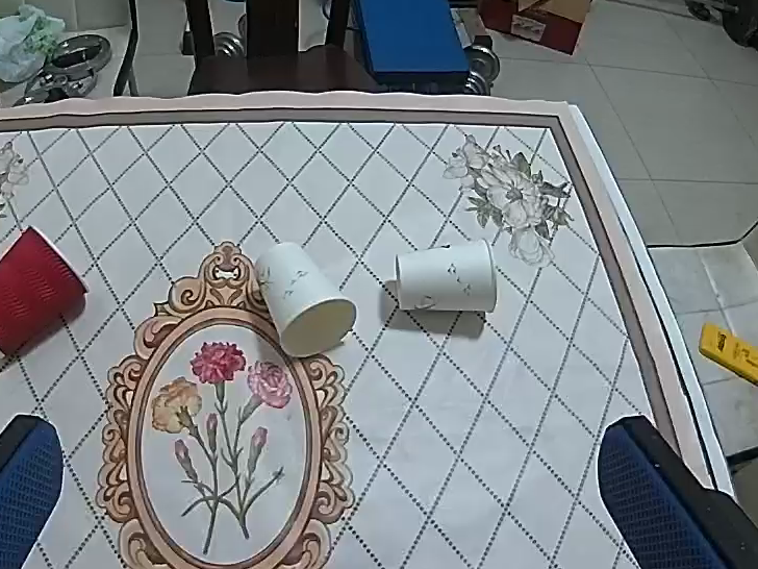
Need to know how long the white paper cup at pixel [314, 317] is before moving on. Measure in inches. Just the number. 4.2
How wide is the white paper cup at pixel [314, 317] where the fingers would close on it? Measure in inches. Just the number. 2.3
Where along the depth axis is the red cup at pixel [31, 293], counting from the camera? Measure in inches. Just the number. 21.1
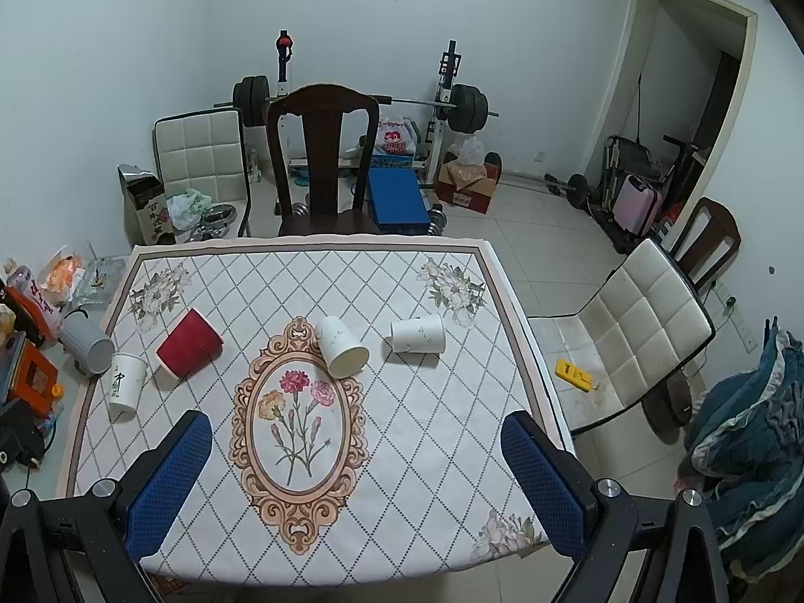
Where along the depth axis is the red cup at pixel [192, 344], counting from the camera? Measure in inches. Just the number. 20.9
